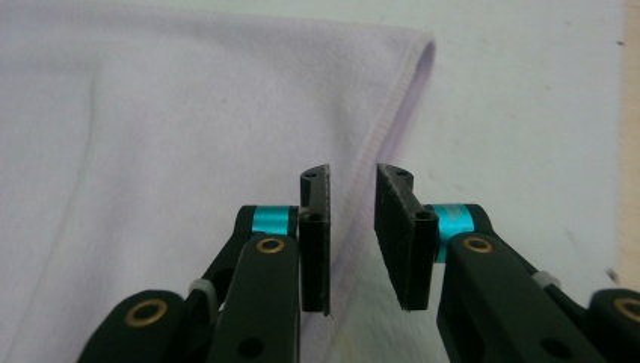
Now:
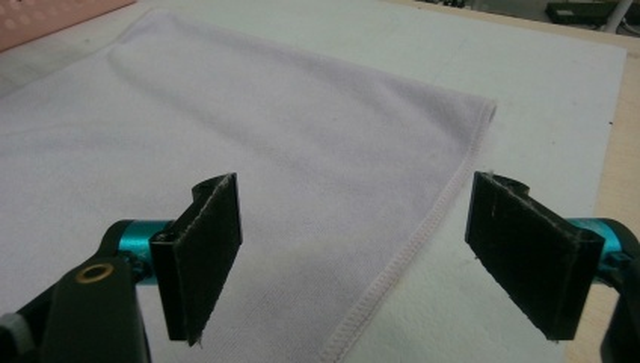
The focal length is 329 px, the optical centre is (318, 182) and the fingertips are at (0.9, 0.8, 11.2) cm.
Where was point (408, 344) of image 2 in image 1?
out of view
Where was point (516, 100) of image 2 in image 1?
[491, 33]
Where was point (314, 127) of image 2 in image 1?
[197, 118]
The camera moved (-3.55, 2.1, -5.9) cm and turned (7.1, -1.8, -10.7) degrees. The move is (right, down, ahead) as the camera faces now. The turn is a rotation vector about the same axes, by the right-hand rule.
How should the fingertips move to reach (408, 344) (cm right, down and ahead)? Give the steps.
In image 1: out of view, so can't triangulate
Estimated depth ≈ 13.8 cm
Right of the camera = (x − centre x) × depth ÷ focal length = (408 − 318) × 13.8 ÷ 329 = 3.8 cm
Down from the camera = (y − centre y) × depth ÷ focal length = (344 − 182) × 13.8 ÷ 329 = 6.8 cm
Offset = (right, down, depth) − fingertips = (3.8, 6.8, 13.8) − (0.9, 0.8, 11.2) = (2.9, 6.0, 2.6) cm
Is that point where the fingertips would close? no
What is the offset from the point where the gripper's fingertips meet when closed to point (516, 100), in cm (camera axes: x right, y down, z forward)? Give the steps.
In image 1: (491, 33)
Lens distortion: small
With the camera's turn undone = (491, 33) rotated by (-7.1, 1.8, 10.7) degrees = (518, 111)
Parallax in y = 111 − 100 = 11 px
Pixels from centre = 111 − 182 = -71 px
Depth = (focal length × move down − pixels from centre × move ahead) ÷ parallax = (329 × 2.1 − (-71) × (-5.9)) ÷ 11 = (690.9 − 418.9) ÷ 11 = 272 ÷ 11 = 24.7 cm
Right of the camera ≈ 15.1 cm
Down from the camera ≈ -6.2 cm
Offset = (right, down, depth) − fingertips = (15.1, -6.2, 24.7) − (0.9, 0.8, 11.2) = (14.2, -7.0, 13.5) cm
Is that point where the fingertips would close? no
